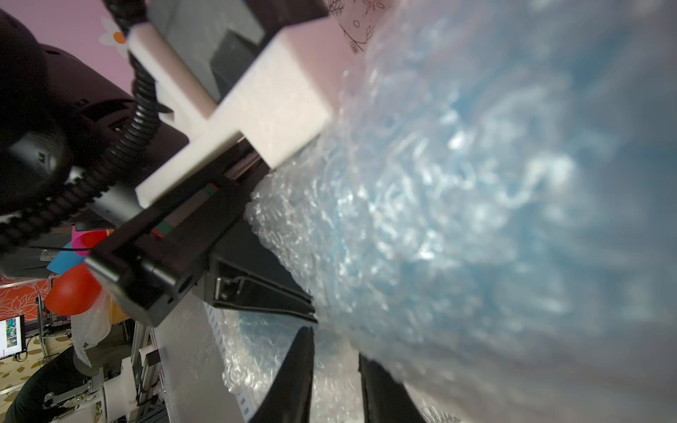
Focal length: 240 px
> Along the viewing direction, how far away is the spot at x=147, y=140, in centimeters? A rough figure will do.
Estimated at 10 cm.
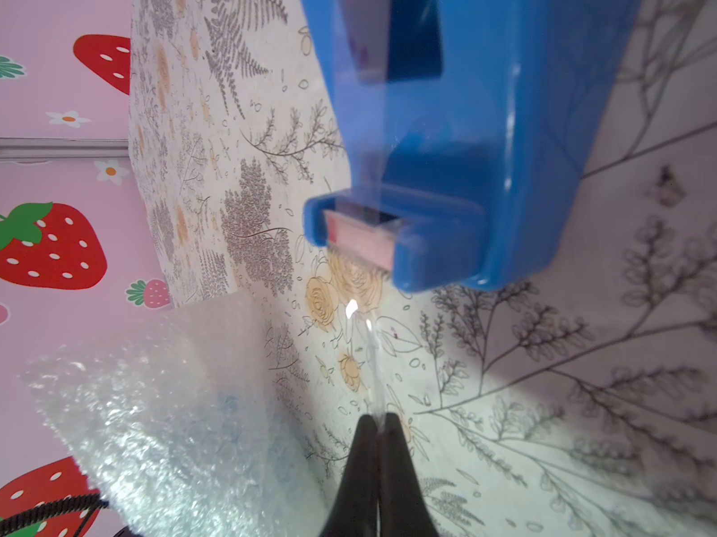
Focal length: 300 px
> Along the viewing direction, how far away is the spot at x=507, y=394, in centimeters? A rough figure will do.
Estimated at 9 cm.
